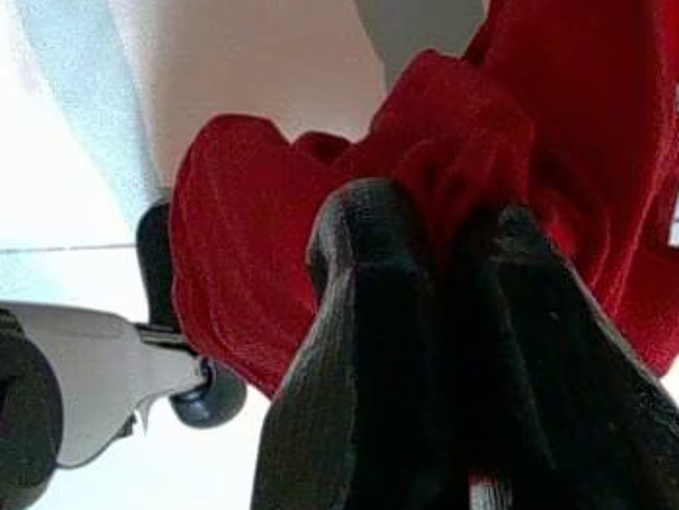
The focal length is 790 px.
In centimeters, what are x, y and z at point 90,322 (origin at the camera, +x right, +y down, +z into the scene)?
(-13.8, 3.6, 44.4)

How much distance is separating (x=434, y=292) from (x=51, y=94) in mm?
648

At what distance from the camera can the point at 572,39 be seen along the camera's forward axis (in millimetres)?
141

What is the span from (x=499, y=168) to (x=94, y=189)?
2.027 ft

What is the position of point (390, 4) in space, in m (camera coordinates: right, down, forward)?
(0.038, -0.187, 0.565)

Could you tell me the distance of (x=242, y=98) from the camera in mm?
615

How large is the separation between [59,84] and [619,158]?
604 mm

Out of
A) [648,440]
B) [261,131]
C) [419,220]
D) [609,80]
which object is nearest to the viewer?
[648,440]

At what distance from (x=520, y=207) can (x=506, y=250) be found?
11 mm

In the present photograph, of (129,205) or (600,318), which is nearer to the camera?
(600,318)

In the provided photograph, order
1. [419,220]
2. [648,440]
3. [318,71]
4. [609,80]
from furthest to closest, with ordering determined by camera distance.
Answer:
[318,71] > [609,80] > [419,220] > [648,440]

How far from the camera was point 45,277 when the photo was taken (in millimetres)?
691

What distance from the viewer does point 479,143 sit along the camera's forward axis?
9.5 cm

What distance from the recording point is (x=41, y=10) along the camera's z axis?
2.090 ft

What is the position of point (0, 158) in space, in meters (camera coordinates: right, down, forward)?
(-0.291, -0.084, 0.677)

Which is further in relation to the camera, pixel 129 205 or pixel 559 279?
pixel 129 205

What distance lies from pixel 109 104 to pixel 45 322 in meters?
0.289

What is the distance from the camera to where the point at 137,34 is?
0.624m

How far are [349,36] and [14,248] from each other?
0.349 m

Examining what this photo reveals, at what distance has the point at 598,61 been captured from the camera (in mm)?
138

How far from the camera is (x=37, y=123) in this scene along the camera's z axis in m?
0.663

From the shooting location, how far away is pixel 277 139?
16.5 centimetres

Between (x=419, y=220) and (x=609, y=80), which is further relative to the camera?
(x=609, y=80)
